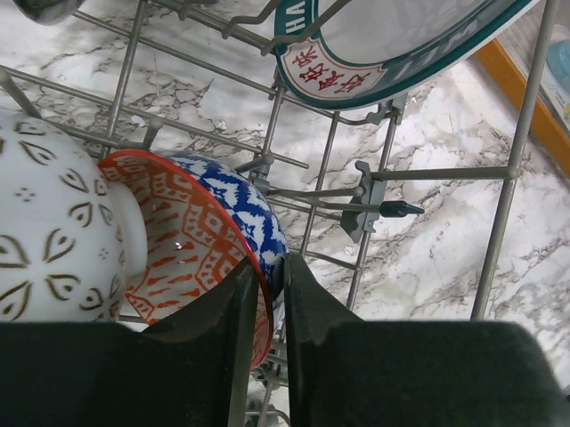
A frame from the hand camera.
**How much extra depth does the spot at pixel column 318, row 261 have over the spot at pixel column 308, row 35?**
0.113 m

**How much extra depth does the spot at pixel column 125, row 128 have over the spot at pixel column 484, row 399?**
0.192 m

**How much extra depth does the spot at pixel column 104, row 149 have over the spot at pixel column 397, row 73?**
0.082 m

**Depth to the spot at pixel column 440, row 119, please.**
0.337 m

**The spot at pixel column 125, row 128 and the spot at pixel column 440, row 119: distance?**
0.280 m

